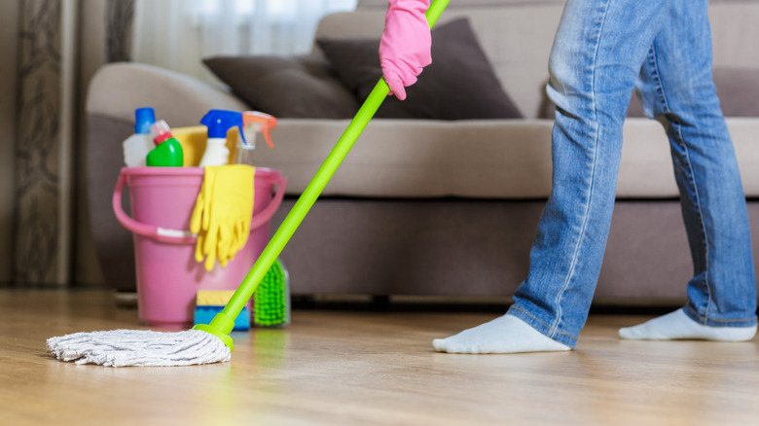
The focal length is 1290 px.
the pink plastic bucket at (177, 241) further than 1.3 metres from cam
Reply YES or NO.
YES
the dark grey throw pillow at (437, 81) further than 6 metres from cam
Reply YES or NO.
NO
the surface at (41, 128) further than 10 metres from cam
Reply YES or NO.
NO
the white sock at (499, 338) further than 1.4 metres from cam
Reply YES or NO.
YES
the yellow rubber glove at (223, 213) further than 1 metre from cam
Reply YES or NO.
YES
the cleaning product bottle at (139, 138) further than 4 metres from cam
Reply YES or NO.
NO
